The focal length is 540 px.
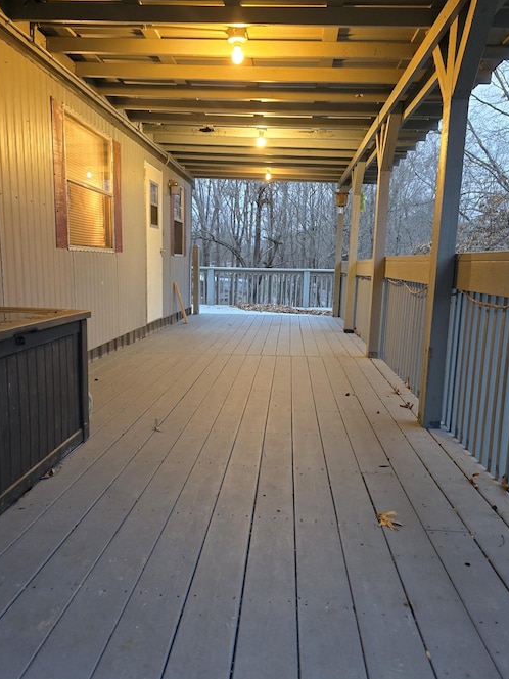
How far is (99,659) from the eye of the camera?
1422mm

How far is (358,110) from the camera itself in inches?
248

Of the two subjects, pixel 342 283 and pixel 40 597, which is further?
pixel 342 283

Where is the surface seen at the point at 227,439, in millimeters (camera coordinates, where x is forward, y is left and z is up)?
(3327, 170, -622)

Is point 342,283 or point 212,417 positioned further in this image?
point 342,283

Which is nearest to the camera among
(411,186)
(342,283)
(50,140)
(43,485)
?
(43,485)

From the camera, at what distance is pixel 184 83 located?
5.61 m

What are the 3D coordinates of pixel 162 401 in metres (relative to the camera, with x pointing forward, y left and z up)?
(4.17, 0.72, -0.49)

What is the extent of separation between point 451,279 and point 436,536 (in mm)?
1981

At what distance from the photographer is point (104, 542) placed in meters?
2.05

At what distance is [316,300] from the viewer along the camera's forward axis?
13551 millimetres

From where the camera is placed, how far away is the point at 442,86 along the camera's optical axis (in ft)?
12.5

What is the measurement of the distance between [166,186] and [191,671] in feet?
27.3

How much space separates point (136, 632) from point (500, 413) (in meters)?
2.14

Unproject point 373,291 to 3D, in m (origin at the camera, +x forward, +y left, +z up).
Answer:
(6.45, -1.39, 0.55)

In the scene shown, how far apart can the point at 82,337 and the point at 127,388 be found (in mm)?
1516

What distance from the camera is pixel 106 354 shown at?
6115 millimetres

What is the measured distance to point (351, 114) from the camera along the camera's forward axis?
6.29 meters

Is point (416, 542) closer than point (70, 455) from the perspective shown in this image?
Yes

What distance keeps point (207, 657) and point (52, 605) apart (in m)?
0.54

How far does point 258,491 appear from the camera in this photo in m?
2.60

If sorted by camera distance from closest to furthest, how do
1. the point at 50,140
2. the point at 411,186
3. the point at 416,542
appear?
the point at 416,542
the point at 50,140
the point at 411,186

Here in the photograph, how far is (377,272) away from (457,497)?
4.15 metres
